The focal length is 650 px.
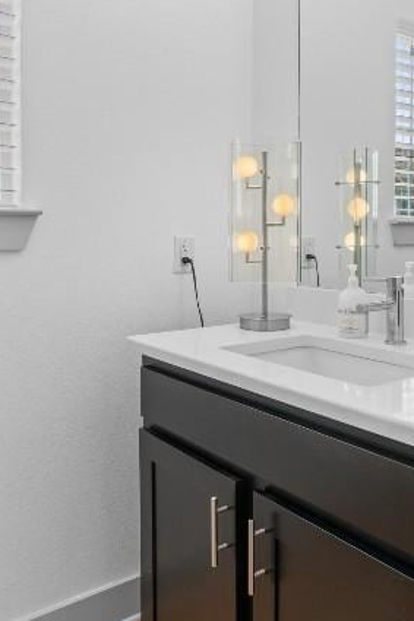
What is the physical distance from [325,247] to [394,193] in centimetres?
32

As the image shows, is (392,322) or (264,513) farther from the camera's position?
(392,322)

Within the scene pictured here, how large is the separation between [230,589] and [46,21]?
4.64ft

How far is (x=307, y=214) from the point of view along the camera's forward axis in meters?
1.91

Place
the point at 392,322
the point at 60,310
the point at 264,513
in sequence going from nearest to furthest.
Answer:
the point at 264,513 < the point at 392,322 < the point at 60,310

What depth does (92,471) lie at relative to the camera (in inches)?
75.1

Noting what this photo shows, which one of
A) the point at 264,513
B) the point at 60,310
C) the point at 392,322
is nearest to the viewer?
the point at 264,513

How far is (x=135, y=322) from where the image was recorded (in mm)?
1928

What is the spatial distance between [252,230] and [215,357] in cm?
56

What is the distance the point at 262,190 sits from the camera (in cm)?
183

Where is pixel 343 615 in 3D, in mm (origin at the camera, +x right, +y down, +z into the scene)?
(220, 482, 1112)

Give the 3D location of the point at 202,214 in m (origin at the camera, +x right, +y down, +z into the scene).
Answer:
(-0.01, -0.31, 2.02)

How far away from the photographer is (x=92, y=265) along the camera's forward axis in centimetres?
182

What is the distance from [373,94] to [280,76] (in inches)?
17.4

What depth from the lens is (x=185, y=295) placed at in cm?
202

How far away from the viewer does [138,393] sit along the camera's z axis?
1.98m

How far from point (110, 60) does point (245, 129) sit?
1.76ft

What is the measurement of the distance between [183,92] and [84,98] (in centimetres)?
34

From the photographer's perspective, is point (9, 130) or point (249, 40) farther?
point (249, 40)

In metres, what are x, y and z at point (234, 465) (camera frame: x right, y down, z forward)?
(0.06, 0.30, 1.36)

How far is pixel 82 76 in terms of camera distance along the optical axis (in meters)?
1.72

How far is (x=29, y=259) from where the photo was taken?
5.60 feet

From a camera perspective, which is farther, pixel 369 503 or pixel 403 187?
pixel 403 187
